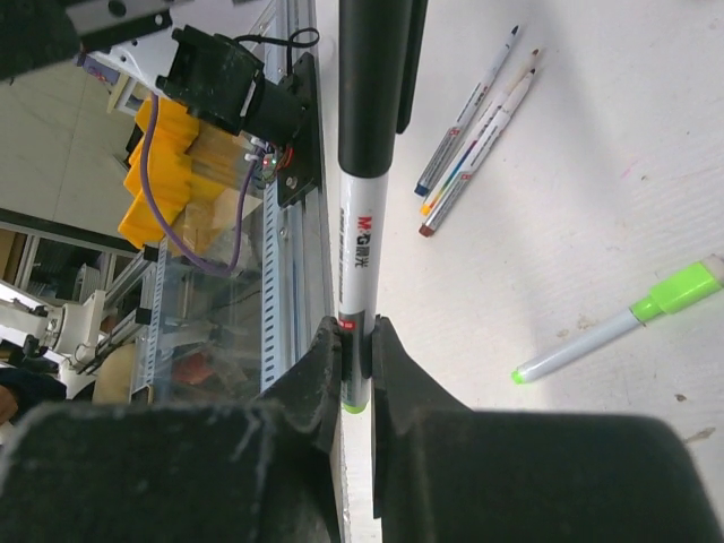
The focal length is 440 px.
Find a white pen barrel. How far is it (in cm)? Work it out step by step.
Pixel: (619, 325)
Opposite edges: (518, 379), (634, 317)
Apparent span = √((634 - 518)² + (379 - 317)²) = 132 px
Real span ≈ 6.8 cm
Distance from the camera = focal length · real span / apparent span = 440 · 6.8 / 132 = 22.7 cm
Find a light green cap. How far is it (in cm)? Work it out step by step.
Pixel: (690, 285)
Opposite edges: (666, 279), (682, 309)
Apparent span = √((682 - 666)² + (309 - 279)²) = 34 px
Real span ≈ 1.5 cm
Distance from the camera = focal length · real span / apparent span = 440 · 1.5 / 34 = 19.4 cm
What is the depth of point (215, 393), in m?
0.553
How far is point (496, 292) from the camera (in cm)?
27.7
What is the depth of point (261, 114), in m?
0.467
